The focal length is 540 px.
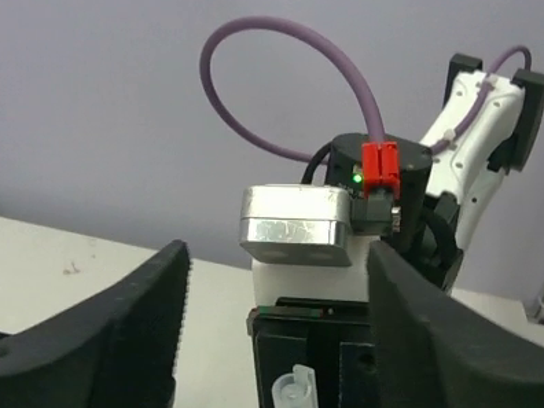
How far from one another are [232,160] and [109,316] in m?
0.77

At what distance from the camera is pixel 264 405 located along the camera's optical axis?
22.1cm

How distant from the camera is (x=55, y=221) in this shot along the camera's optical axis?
994 millimetres

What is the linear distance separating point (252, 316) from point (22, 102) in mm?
816

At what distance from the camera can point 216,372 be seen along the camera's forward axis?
688mm

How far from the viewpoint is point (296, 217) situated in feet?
0.65

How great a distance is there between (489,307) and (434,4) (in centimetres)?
47.4

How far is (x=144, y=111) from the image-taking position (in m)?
0.86

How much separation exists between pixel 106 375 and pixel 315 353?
0.14 meters

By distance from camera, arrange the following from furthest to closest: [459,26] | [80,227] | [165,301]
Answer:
1. [80,227]
2. [459,26]
3. [165,301]

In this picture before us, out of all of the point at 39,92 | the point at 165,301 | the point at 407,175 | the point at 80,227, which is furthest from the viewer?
the point at 80,227

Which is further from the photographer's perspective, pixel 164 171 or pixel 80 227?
pixel 80 227

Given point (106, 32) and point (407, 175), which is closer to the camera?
point (407, 175)

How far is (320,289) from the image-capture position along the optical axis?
0.737 feet

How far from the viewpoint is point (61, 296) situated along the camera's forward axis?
0.79 meters

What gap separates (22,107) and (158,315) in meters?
0.90

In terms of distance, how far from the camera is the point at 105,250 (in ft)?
2.94

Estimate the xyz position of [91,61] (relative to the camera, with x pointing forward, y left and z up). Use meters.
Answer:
(0.842, 0.281, 0.223)

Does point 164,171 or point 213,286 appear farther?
point 164,171

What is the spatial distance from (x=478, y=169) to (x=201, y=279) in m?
0.53

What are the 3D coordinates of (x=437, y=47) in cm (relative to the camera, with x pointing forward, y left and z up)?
(71.3, -22.6, 21.4)

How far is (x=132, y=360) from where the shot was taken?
100 mm

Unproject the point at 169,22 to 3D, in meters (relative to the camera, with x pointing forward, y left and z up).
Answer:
(0.786, 0.150, 0.267)
